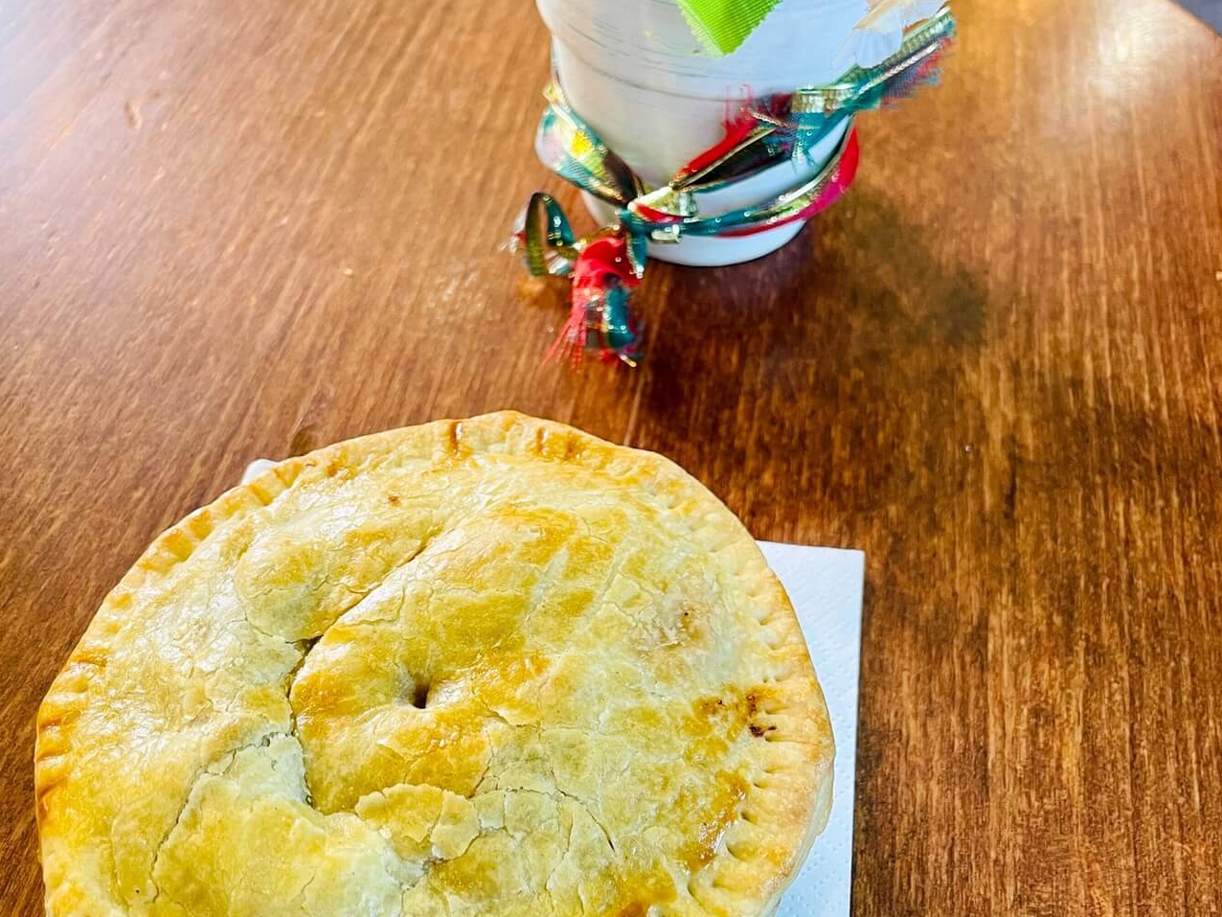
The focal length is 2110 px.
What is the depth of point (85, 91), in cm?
56.1
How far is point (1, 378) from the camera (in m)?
0.491
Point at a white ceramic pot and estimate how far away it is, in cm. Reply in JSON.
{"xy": [680, 73], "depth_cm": 46.3}
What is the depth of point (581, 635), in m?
0.385
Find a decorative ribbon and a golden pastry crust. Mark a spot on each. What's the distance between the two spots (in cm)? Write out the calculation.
Decorative ribbon: at (676, 200), depth ≈ 48.5 cm
Golden pastry crust: at (428, 783), depth ≈ 36.9 cm
Difference in the image plane ≈ 12.1 cm
Depth difference = 48.5 - 36.9 = 11.6 cm
Total distance = √(difference in the image plane² + depth difference²) = √(12.1² + 11.6²) = 16.8 cm
